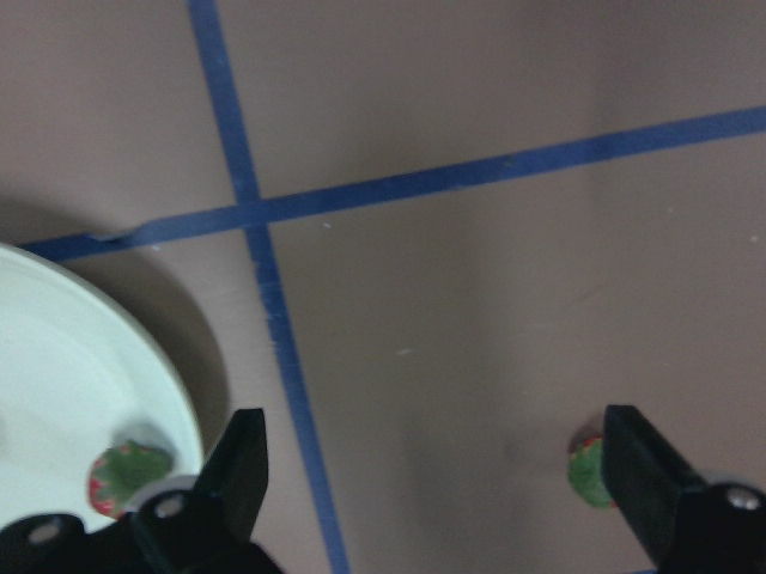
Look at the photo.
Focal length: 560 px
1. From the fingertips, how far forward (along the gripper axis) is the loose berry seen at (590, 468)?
8.2cm
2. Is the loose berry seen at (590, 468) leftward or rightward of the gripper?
right
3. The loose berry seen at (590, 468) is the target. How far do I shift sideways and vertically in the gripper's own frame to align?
7.5cm right, then 6.1cm down
